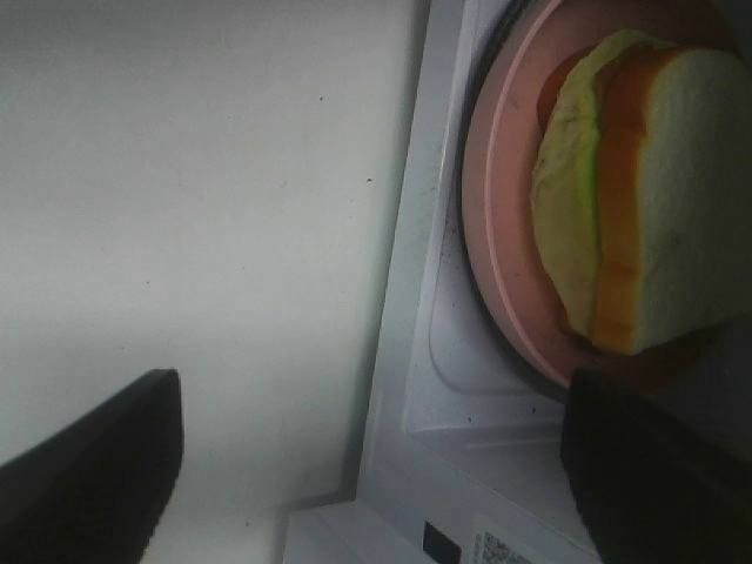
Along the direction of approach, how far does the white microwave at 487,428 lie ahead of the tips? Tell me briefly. 142 mm ahead.
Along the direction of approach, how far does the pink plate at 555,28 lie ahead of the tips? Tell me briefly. 190 mm ahead.
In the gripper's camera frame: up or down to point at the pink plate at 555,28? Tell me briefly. Up, toward the pink plate at 555,28.
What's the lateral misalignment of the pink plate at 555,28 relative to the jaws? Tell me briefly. From here, 86 mm to the right.
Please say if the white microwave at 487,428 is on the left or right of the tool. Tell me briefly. Right!
